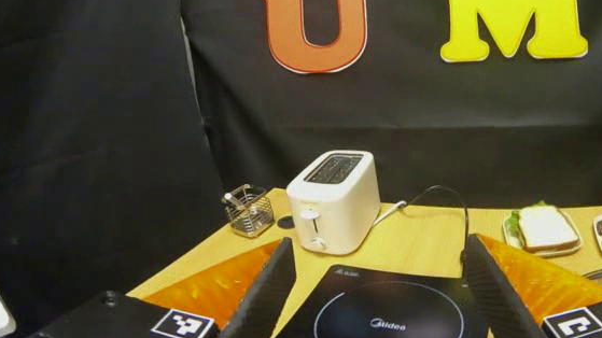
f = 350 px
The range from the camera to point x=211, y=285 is 4.8 inches.
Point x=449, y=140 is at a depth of 29.0 inches.
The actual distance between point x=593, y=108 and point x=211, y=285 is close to 31.9 inches.
